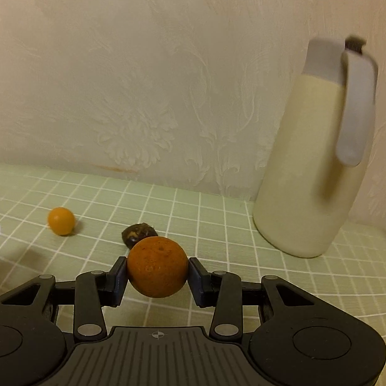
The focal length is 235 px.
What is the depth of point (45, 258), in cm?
23.2
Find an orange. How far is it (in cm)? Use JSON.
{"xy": [157, 266], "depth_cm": 12.3}
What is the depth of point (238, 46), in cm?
25.9
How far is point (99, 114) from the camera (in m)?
0.353
